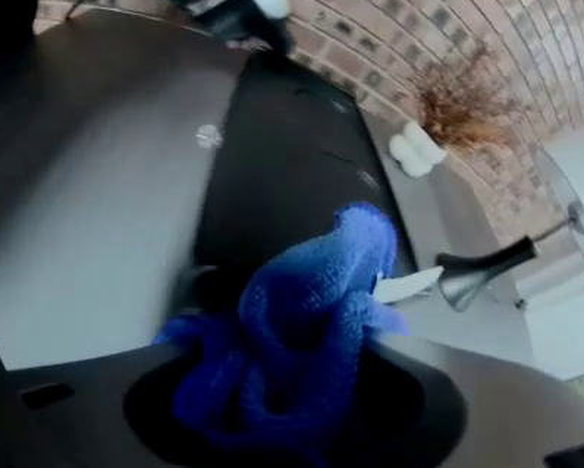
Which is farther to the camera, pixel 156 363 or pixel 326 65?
pixel 326 65

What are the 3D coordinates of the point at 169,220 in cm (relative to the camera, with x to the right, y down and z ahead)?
(-9.4, -0.9, 15.6)

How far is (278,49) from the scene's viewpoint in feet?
0.642

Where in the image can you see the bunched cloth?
(294, 335)

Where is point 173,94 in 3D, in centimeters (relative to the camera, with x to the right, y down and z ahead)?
(-14.1, -16.4, 21.4)

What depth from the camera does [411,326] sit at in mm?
224

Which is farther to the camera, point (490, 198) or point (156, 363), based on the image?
point (490, 198)

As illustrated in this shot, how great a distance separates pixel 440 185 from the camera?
0.486 m

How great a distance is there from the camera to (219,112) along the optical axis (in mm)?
236

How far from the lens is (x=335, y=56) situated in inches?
17.92

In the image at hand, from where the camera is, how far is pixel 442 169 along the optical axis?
0.572 metres

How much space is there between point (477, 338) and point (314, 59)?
26.85 inches

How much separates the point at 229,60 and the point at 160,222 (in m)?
0.325

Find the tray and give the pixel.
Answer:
(273,167)

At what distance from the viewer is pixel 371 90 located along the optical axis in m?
0.528

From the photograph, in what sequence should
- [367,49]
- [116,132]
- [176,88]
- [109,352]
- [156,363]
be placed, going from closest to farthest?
[156,363]
[109,352]
[116,132]
[176,88]
[367,49]

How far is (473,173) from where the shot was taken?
0.763 meters

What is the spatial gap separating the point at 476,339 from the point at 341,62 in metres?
0.658

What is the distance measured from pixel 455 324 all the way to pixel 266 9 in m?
0.421
